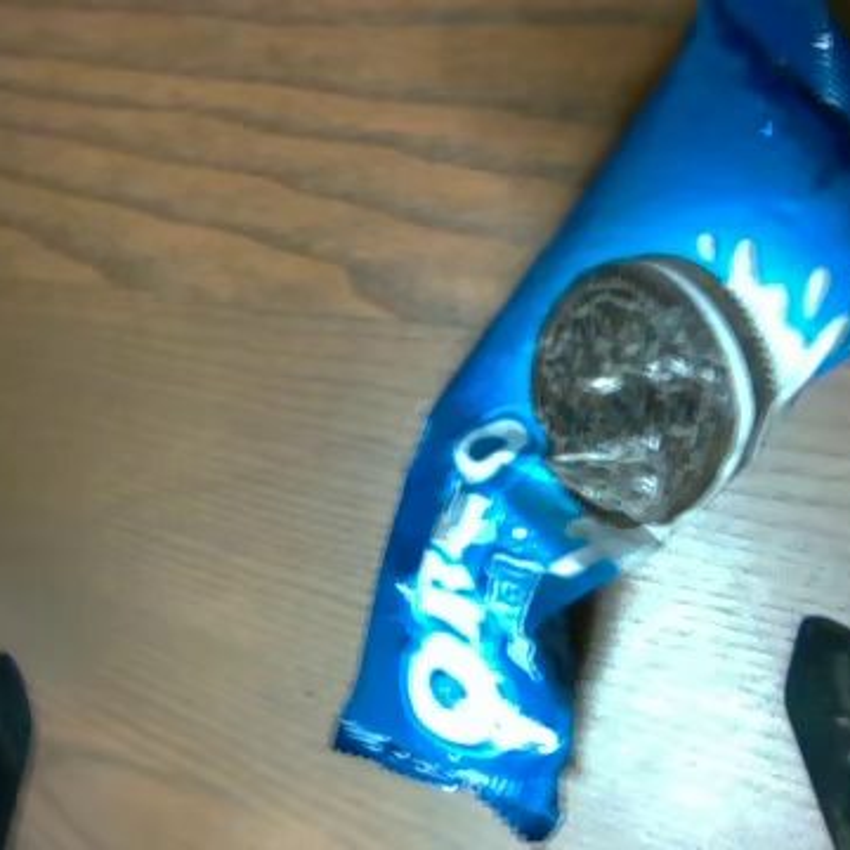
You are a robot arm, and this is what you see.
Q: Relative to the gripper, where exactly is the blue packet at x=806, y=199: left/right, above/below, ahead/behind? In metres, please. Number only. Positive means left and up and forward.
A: (-0.060, +0.055, +0.041)
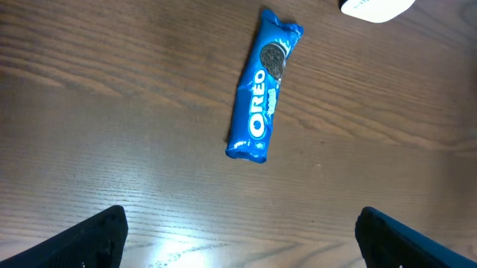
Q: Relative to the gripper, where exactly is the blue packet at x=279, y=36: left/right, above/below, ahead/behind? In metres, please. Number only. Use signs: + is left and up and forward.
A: (-0.049, +0.049, +0.263)
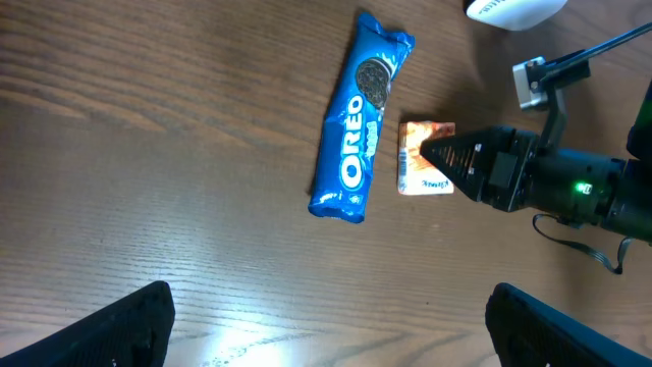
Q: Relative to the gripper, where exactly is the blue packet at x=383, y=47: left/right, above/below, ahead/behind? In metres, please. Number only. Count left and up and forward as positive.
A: (-0.052, +0.051, +0.266)
